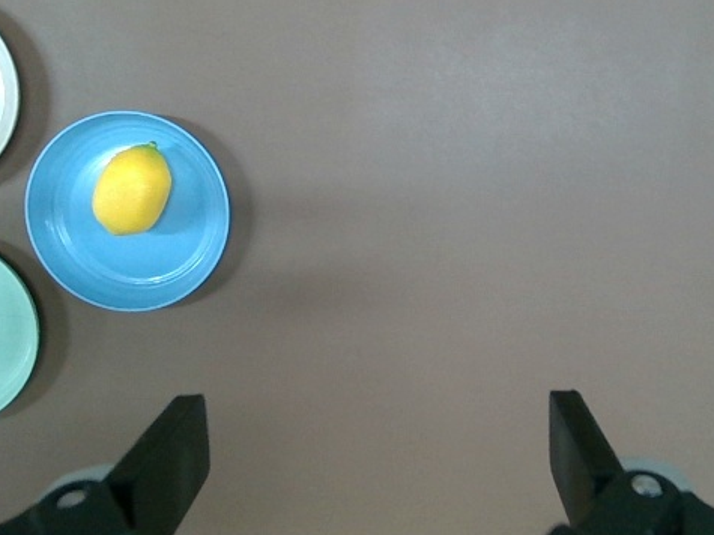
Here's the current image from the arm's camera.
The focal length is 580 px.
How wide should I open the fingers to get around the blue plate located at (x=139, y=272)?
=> 19.7 centimetres.
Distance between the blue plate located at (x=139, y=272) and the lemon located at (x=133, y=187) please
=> 10.7 centimetres.
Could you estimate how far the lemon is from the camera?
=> 52.8 centimetres.
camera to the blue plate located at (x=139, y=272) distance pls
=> 58.6 centimetres.
